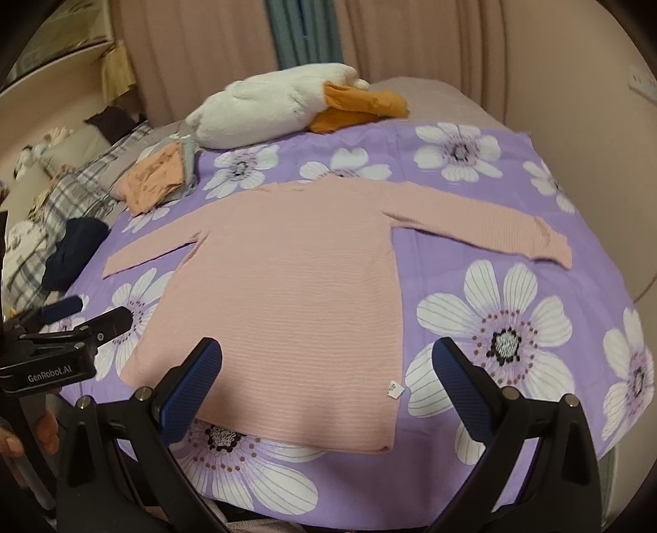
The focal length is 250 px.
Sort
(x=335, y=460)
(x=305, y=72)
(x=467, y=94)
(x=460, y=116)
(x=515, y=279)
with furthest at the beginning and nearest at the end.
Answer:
(x=467, y=94) > (x=305, y=72) > (x=460, y=116) > (x=515, y=279) > (x=335, y=460)

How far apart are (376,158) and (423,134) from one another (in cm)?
14.0

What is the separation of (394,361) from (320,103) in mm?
599

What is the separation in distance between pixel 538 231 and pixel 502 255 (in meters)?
0.088

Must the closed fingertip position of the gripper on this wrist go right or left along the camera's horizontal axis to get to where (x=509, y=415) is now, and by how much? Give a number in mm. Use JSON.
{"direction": "right", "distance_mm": 57}

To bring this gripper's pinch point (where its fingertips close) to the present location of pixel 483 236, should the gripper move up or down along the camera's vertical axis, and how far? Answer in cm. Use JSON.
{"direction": "up", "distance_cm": 8.3}

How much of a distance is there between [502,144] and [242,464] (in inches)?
31.23

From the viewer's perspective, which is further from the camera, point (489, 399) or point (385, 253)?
point (385, 253)

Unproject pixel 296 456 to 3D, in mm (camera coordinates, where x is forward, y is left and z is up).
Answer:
(204, 34, -193)

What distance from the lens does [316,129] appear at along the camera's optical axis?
625 mm

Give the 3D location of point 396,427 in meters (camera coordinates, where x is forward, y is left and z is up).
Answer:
(0.198, -0.063, -0.150)

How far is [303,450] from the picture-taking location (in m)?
0.206

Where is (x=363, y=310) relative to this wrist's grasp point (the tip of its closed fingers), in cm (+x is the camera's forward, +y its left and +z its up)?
(16.6, -3.9, -1.3)

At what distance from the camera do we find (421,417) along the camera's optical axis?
197 millimetres

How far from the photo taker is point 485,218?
1.094ft

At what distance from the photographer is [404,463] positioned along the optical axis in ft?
0.564

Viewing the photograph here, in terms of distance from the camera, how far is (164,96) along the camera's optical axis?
3.624 ft

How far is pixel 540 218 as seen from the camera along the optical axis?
29.0 cm

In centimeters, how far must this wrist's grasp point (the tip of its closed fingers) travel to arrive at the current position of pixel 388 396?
13.9

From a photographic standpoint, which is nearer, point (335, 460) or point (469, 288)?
point (335, 460)

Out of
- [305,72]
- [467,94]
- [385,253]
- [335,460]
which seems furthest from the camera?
[467,94]

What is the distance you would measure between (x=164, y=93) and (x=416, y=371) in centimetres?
191.9

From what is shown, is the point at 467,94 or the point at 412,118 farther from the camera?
the point at 467,94

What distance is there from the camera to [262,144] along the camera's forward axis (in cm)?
64.7

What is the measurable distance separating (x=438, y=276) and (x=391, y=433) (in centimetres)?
19.8

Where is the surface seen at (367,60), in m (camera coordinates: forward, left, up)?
(0.983, -0.200, 1.095)

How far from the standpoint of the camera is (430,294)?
0.943ft
